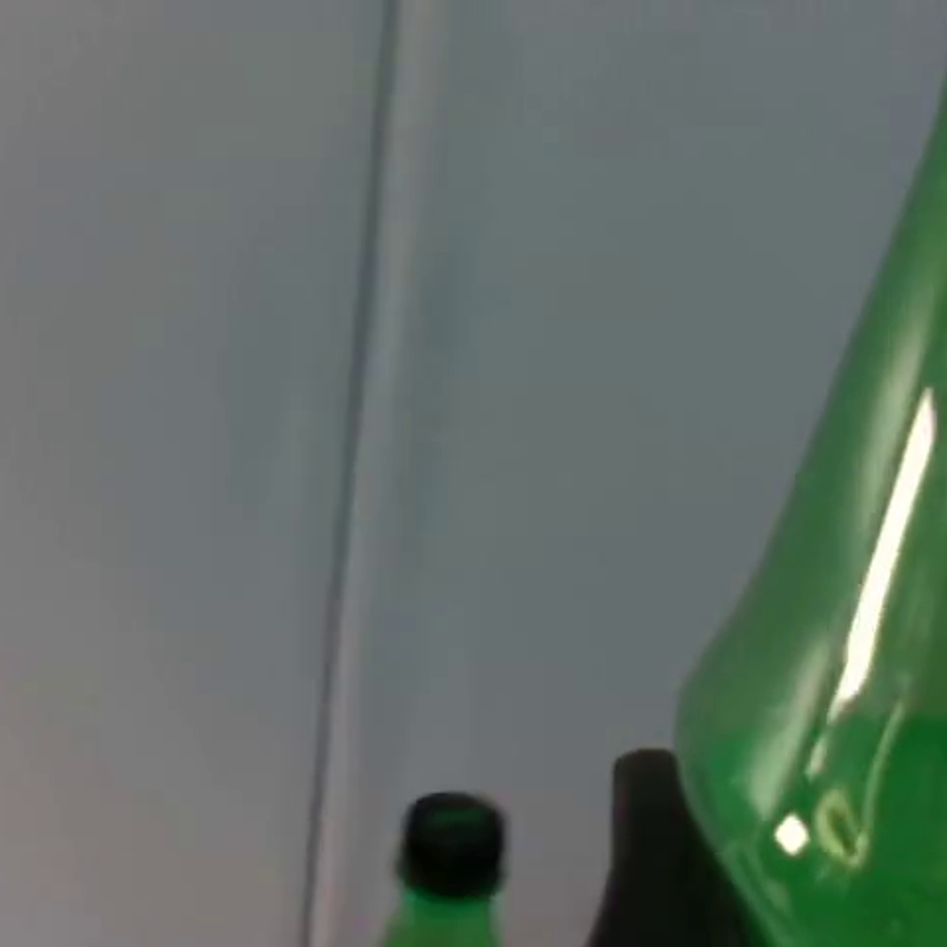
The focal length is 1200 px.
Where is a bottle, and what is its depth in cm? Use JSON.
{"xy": [454, 833], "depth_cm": 32.6}
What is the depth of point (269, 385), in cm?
48.1
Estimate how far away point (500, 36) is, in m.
0.42
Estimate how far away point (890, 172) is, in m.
0.39
